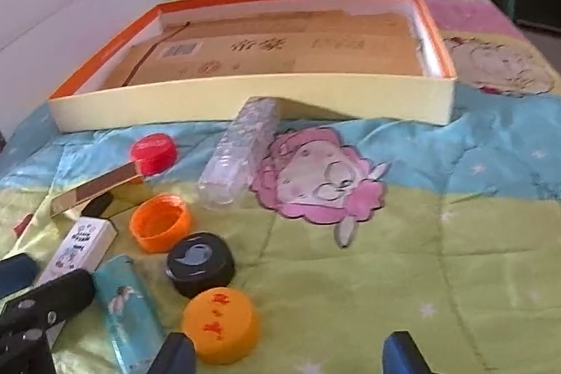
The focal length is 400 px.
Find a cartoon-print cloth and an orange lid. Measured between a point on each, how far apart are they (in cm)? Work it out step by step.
Cartoon-print cloth: at (497, 235), depth ≈ 17.4 cm
Orange lid: at (221, 323), depth ≈ 14.8 cm
Offset in the image plane ≈ 13.1 cm
Depth offset = 17.4 - 14.8 = 2.6 cm
Total distance = √(offset in the image plane² + depth offset²) = √(13.1² + 2.6²) = 13.4 cm
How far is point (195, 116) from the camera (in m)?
0.260
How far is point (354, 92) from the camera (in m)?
0.228
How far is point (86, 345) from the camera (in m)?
0.158
